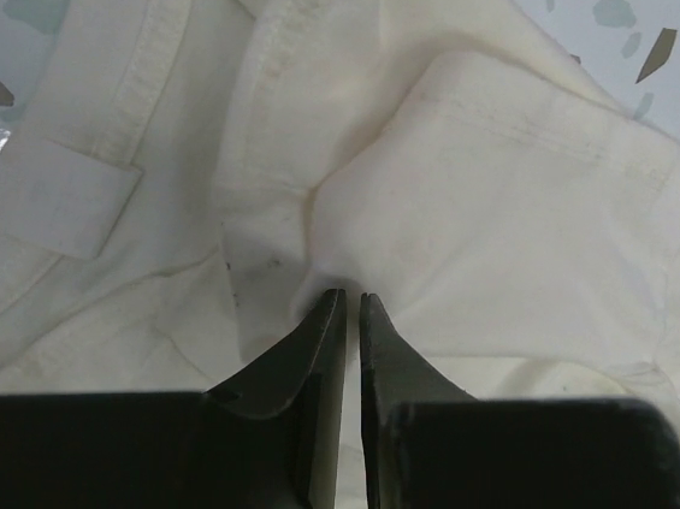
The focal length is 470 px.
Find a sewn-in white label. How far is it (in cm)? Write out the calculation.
Pixel: (70, 196)
Edges: (53, 249), (84, 156)
Size in the image = √((84 − 53)² + (249 − 156)²) = 98 px
Actual size ≈ 3.1 cm
Depth = focal length × actual size ÷ size in the image = 470 × 3.1 ÷ 98 = 14.9 cm
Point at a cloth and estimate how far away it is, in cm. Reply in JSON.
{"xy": [348, 117], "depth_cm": 15.9}
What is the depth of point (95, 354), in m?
0.153
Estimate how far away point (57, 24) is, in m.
0.126
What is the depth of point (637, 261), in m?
0.224
